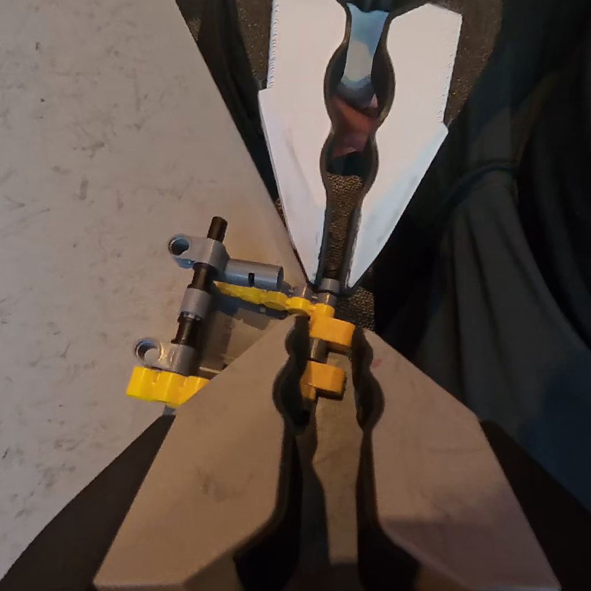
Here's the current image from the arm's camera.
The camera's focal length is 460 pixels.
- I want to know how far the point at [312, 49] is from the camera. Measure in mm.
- 165 millimetres
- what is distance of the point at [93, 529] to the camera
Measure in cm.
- 6.9 centimetres
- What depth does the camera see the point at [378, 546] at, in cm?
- 6.4 centimetres
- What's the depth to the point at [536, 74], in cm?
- 27.9 centimetres
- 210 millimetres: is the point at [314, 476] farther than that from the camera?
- No
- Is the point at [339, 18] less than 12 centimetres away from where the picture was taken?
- No
